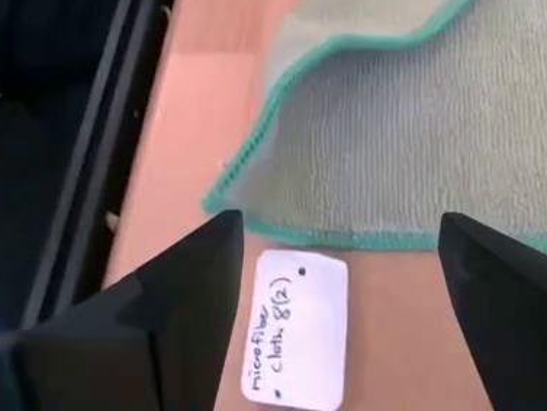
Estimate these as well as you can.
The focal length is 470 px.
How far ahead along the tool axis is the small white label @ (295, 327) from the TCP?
3.7 cm

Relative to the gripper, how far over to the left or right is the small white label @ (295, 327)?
1.4 cm to the left

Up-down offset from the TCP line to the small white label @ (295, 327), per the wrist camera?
6.0 cm down

